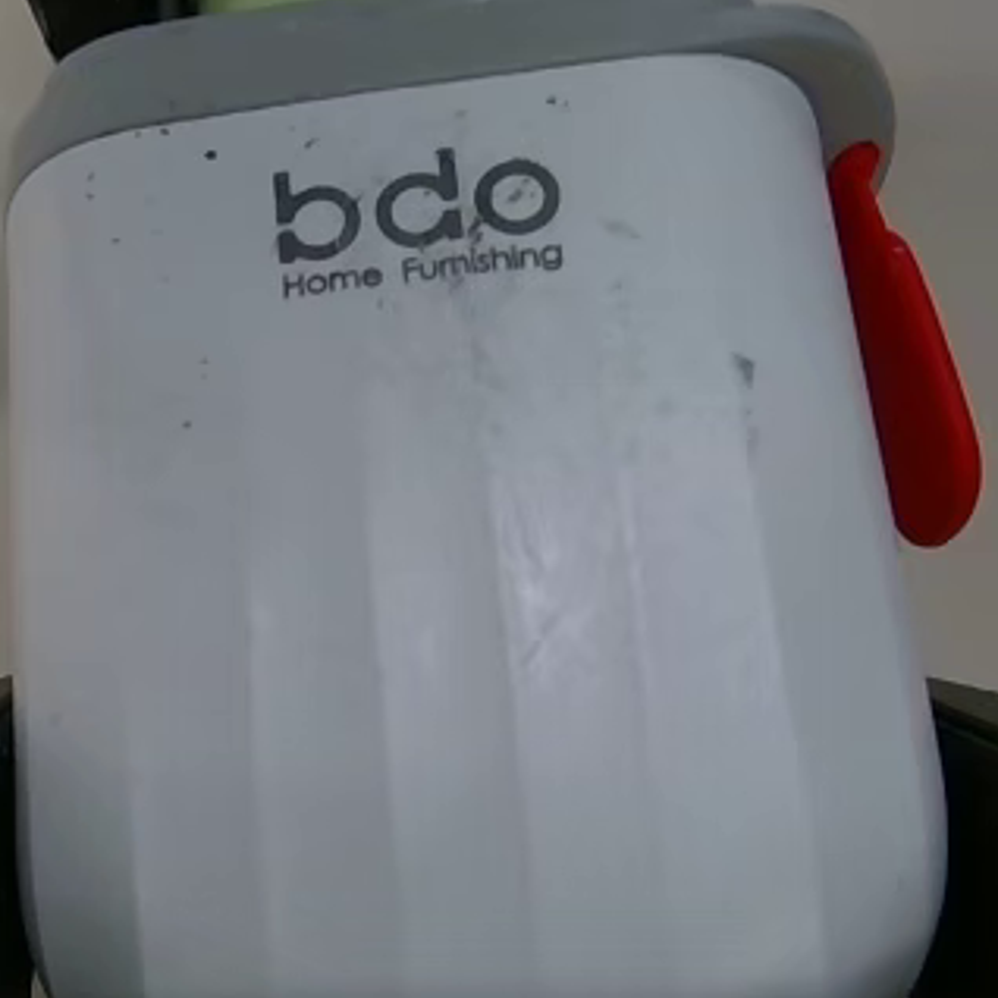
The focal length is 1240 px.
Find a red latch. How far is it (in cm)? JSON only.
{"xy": [905, 390], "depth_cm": 9.7}
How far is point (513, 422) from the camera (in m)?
0.08
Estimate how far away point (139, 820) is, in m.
0.07
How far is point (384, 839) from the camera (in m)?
0.07
